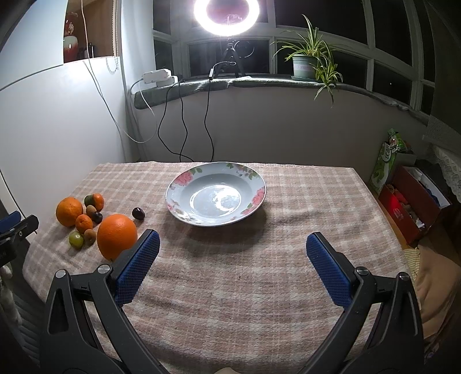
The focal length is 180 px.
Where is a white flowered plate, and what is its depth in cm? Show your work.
Pixel: (215, 194)
Opposite edges: (167, 204), (265, 184)
Apparent size = √((265 − 167)² + (204 − 184)²) = 100 px
True size ≈ 17.5 cm
Depth = focal length × true size / apparent size = 180 × 17.5 / 100 = 31.5 cm
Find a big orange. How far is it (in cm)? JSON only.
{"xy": [117, 234], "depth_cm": 20.2}
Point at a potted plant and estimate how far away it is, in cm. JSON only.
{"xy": [308, 55], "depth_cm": 51.2}
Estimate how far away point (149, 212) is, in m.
0.314
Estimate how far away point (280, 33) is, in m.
0.932
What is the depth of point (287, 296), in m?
0.174
